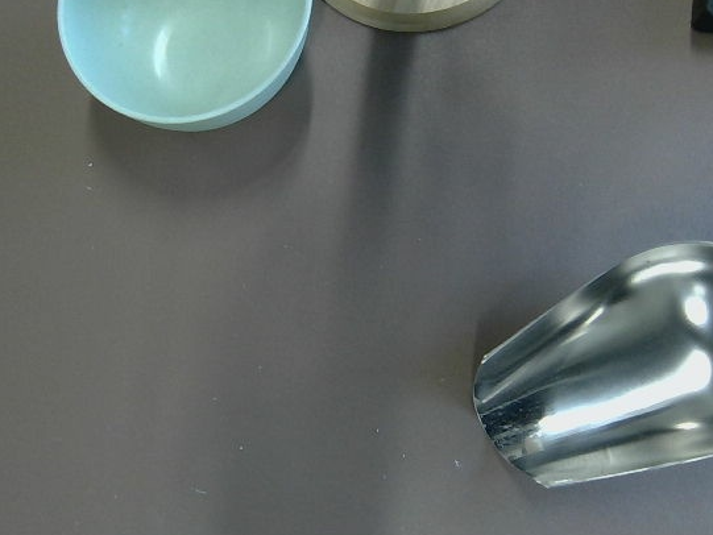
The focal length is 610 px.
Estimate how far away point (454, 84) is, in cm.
34.8
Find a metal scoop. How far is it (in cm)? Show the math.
Pixel: (614, 385)
Endpoints: (596, 278), (633, 470)
Apparent span = √((633 - 596)² + (470 - 278)²) = 196 px
True span ≈ 9.3 cm
Depth = focal length × true span / apparent span = 610 × 9.3 / 196 = 28.9 cm
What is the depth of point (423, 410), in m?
0.326
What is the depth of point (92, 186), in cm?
36.4
